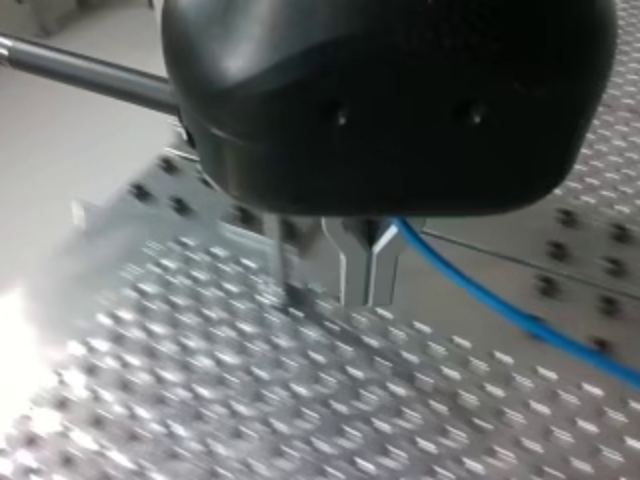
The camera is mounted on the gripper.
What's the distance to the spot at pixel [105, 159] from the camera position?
Close to 158.6 centimeters.

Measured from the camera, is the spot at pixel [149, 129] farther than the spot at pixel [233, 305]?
yes

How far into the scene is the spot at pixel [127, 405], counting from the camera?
Depth: 27.1 centimeters.

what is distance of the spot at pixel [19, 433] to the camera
26.0 centimeters or so.

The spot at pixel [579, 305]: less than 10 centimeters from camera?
no

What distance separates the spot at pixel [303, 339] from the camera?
Its depth is about 29.9 centimeters.

